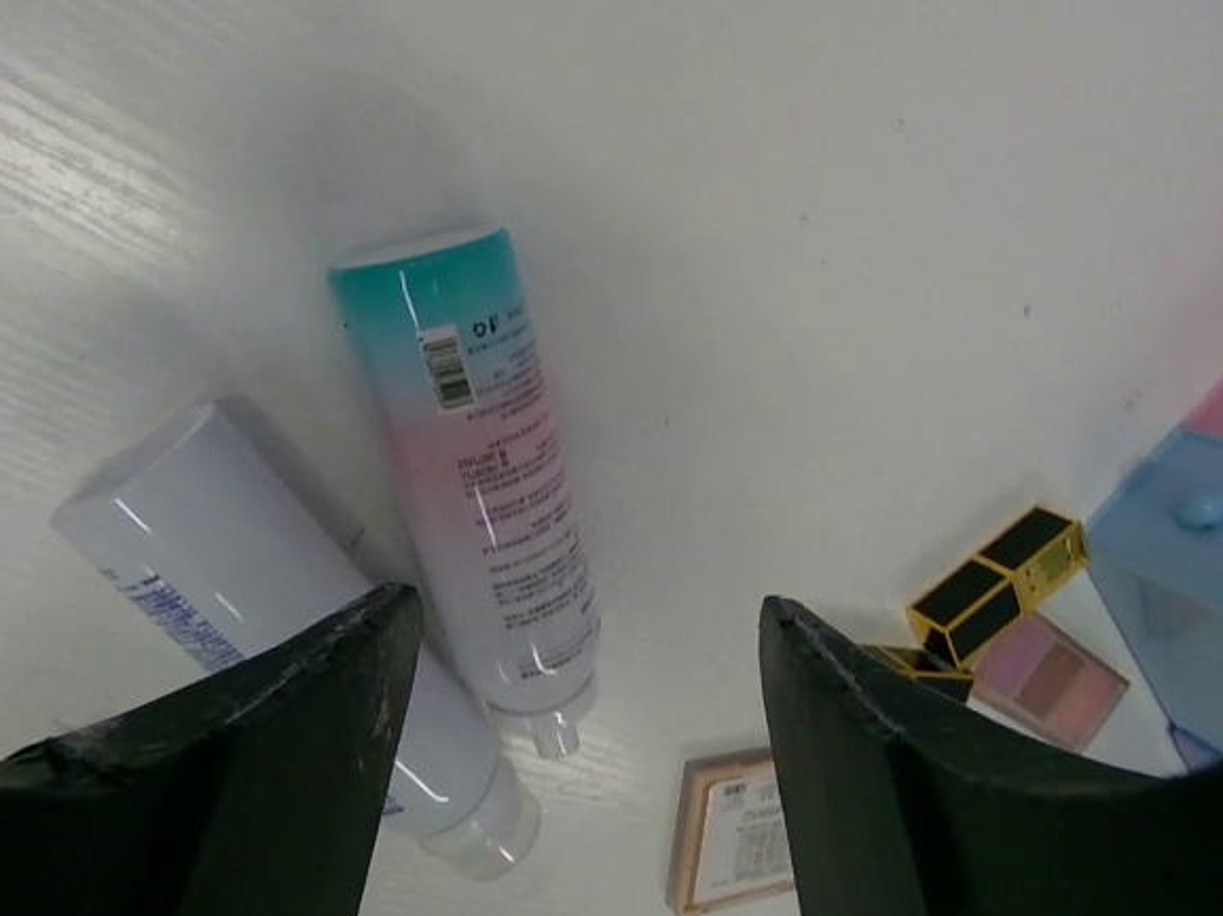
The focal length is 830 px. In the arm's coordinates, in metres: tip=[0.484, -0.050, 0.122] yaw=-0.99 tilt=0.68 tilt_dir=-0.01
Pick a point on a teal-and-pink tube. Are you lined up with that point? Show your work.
Teal-and-pink tube: pixel (496, 453)
Where the gripper would land if lowered vertically: (489, 507)
Gap right in the image ≈ 0.002 m
Gap up in the image ≈ 0.013 m
Image right, in the arm's axes = (cos(yaw), sin(yaw)) = (cos(-0.99), sin(-0.99)) = (0.549, -0.836)
Image up, in the arm's axes = (-sin(yaw), cos(yaw)) = (0.836, 0.549)
Move = gap right × image right + gap up × image up = 0.002 × (0.549, -0.836) + 0.013 × (0.836, 0.549) = (0.012, 0.005) m
Target = tip + move = (0.484, -0.050) + (0.012, 0.005) = (0.496, -0.045) m
Length of the move = √(0.012² + 0.005²) = 0.013 m
Lined up (within 0.02 m)? 0.013 < 0.02, so yes
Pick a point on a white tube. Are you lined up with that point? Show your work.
White tube: pixel (282, 614)
Where the gripper would land if lowered vertically: (489, 507)
Gap right in the image ≈ -0.050 m
Gap up in the image ≈ -0.022 m
Image right, in the arm's axes = (cos(yaw), sin(yaw)) = (cos(-0.99), sin(-0.99)) = (0.549, -0.836)
Image up, in the arm's axes = (-sin(yaw), cos(yaw)) = (0.836, 0.549)
Move = gap right × image right + gap up × image up = -0.050 × (0.549, -0.836) + (-0.022) × (0.836, 0.549) = (-0.046, 0.030) m
Target = tip + move = (0.484, -0.050) + (-0.046, 0.030) = (0.438, -0.020) m
Length of the move = √((-0.046)² + 0.030²) = 0.055 m
Lined up (within 0.02 m)? 0.055 ≥ 0.02, so no
